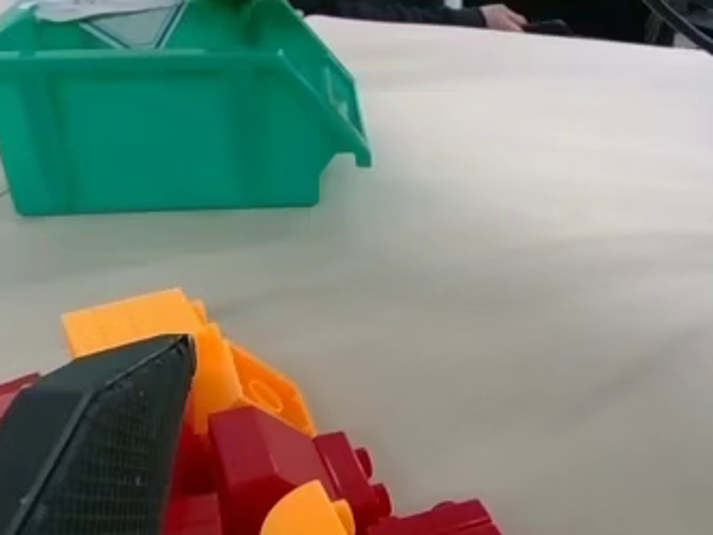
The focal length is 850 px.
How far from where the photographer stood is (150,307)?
25.4 centimetres

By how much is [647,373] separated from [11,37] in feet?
1.06

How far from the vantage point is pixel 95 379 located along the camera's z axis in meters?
0.08

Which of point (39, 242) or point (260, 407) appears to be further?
point (39, 242)

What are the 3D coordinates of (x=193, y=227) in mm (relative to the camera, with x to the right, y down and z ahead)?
(-74, -18, 398)

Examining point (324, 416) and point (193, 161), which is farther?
point (193, 161)

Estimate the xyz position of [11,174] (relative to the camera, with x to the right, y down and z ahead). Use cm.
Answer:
(-15.5, -4.2, 39.7)

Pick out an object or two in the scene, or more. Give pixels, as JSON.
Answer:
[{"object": "bin", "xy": [153, 110]}]

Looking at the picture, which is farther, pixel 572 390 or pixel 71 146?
pixel 71 146

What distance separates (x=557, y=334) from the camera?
307mm

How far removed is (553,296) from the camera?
33.2cm

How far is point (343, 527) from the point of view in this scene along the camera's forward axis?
18.5 cm

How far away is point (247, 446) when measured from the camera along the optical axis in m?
0.20

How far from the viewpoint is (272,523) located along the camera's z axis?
0.586ft

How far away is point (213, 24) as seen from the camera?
442mm

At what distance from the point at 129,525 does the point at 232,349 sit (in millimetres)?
164

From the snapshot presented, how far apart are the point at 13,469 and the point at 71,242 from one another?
13.19 inches
